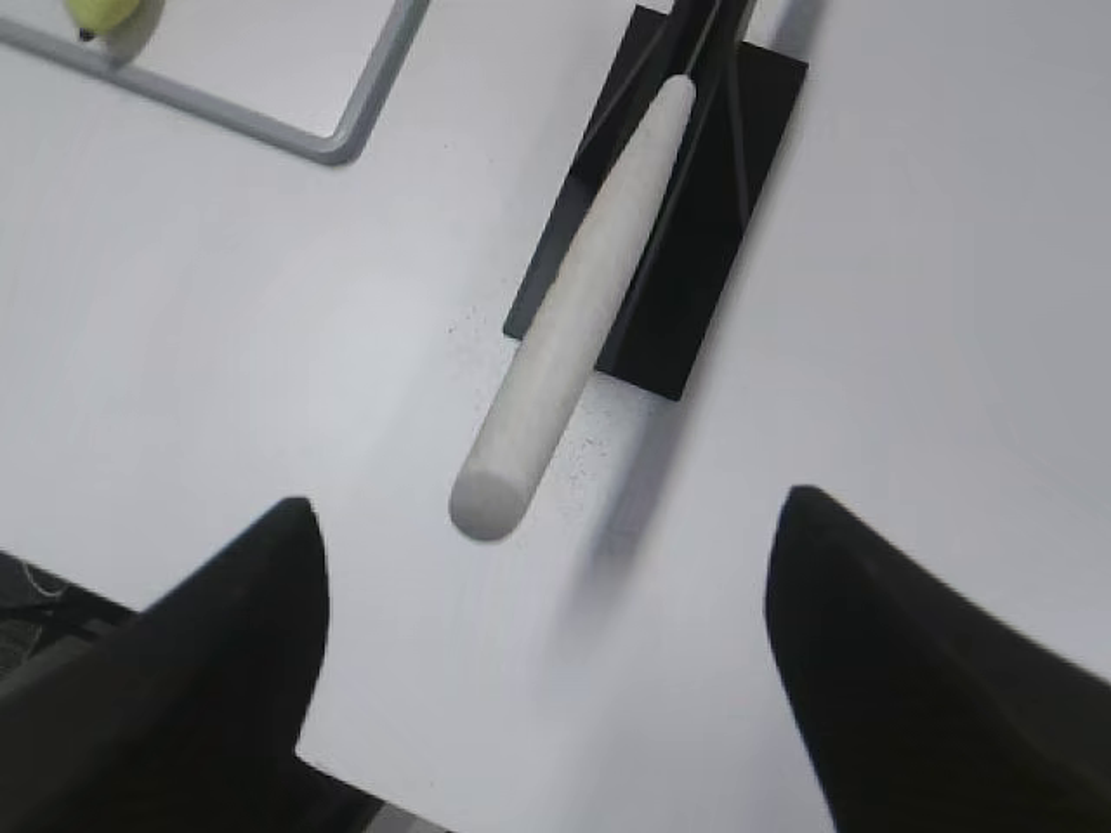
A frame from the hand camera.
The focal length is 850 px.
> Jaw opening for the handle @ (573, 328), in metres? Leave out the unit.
0.018
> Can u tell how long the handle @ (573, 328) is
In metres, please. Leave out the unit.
0.131
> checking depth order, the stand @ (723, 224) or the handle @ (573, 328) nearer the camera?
handle
